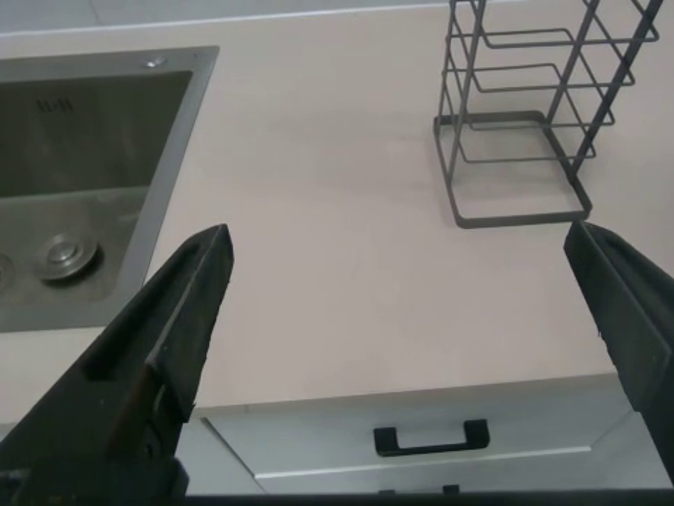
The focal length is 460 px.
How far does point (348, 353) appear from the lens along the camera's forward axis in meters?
0.336

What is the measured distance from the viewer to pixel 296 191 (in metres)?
0.457

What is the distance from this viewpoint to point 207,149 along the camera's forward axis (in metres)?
0.514

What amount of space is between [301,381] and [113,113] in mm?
548

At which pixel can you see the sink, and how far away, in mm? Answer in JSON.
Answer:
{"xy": [61, 104], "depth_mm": 677}

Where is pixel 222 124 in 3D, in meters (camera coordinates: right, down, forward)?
(-0.131, -0.149, 0.547)

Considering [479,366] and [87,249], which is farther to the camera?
[87,249]

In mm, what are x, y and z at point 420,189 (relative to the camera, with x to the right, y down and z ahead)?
(82, -62, 447)

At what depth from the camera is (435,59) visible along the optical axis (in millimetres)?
614

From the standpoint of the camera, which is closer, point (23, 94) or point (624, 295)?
point (624, 295)

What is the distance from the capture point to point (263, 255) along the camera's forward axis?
15.96 inches

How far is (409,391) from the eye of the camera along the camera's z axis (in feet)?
1.032

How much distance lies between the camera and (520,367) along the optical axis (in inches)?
12.53

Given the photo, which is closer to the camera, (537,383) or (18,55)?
(537,383)

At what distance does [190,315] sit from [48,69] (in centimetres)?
73.2

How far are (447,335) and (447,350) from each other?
1.3 cm

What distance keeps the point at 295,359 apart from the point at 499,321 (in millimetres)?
155

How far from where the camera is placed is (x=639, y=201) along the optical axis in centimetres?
41.6

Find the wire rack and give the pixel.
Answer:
[524, 127]
